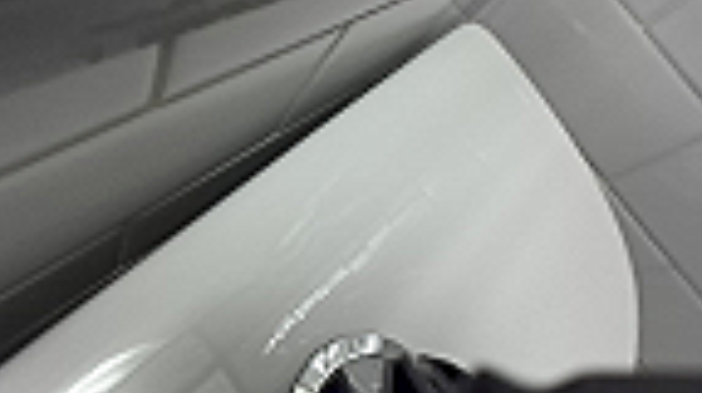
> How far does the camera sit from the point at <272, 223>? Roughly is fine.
0.16 m
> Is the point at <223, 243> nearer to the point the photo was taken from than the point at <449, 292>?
yes
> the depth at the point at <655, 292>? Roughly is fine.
0.34 m
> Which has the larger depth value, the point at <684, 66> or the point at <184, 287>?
the point at <684, 66>
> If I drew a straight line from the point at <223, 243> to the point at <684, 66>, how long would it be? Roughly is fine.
0.28 m
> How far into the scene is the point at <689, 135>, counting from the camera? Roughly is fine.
0.28 m
